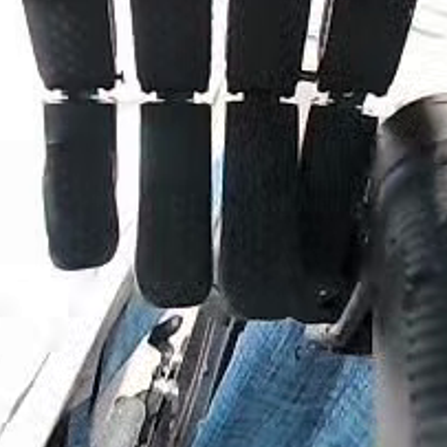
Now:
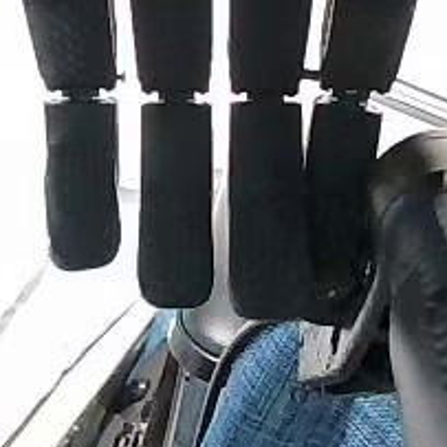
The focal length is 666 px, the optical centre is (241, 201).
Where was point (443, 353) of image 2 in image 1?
on the gripper
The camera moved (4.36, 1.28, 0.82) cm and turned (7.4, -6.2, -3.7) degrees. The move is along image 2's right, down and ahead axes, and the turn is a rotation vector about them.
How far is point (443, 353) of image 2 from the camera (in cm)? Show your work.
Same point in image 1: it moves with the camera, so can't triangulate
Depth by eye ≈ 6.4 cm
